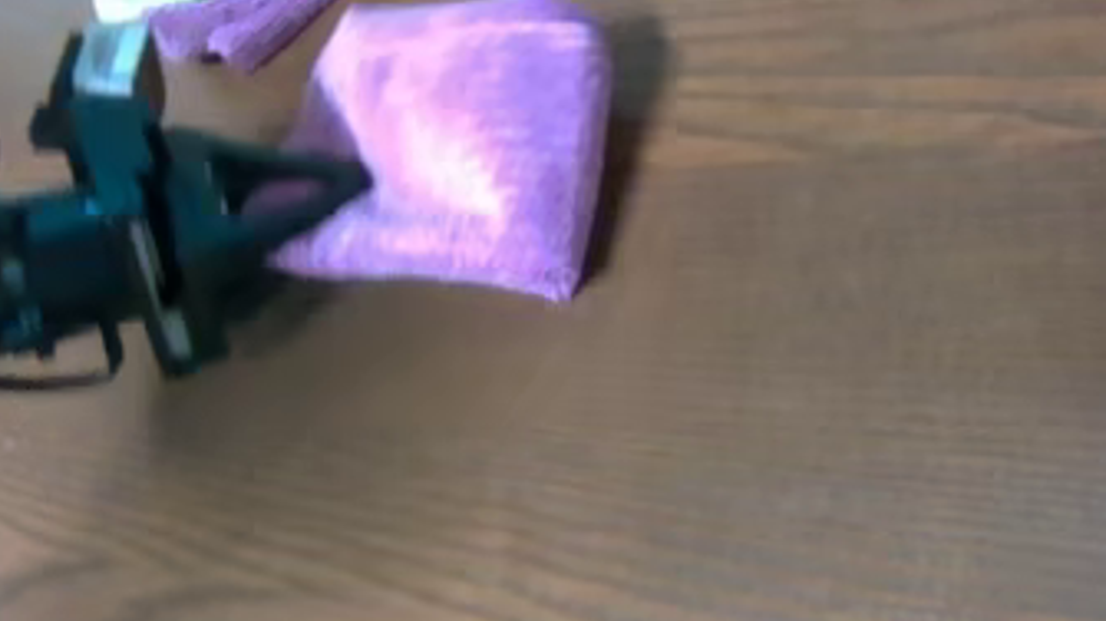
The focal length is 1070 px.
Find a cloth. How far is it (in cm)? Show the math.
Pixel: (460, 87)
Edge pixels: (433, 277), (459, 5)
Size in pixels = sqrt((459 - 433)**2 + (277 - 5)**2) = 273 px
Real size ~ 10.4 cm
Depth = focal length * real size / size in pixels = 1070 * 10.4 / 273 = 40.8 cm
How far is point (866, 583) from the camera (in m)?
0.307
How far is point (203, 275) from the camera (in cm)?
39.9
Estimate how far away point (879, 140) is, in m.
0.370
